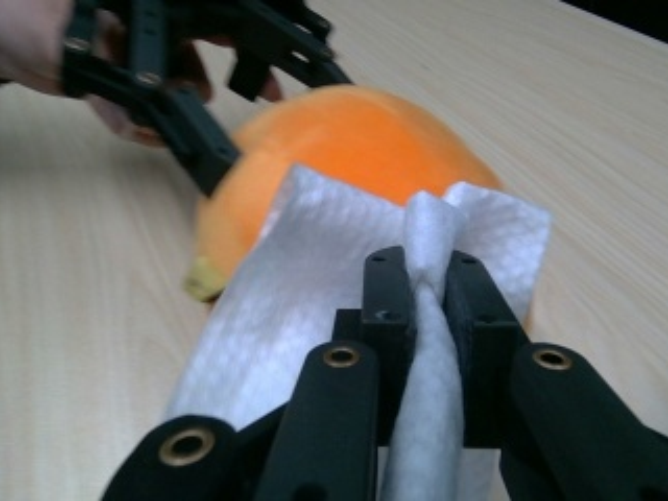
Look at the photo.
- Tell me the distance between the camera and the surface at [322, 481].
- 4.8 cm
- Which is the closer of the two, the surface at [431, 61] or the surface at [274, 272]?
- The surface at [274, 272]
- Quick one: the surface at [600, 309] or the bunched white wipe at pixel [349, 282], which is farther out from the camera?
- The surface at [600, 309]
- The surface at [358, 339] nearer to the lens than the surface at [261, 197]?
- Yes
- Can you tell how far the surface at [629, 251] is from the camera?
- 23.7 cm
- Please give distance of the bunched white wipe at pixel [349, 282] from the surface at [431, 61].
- 35.8 cm
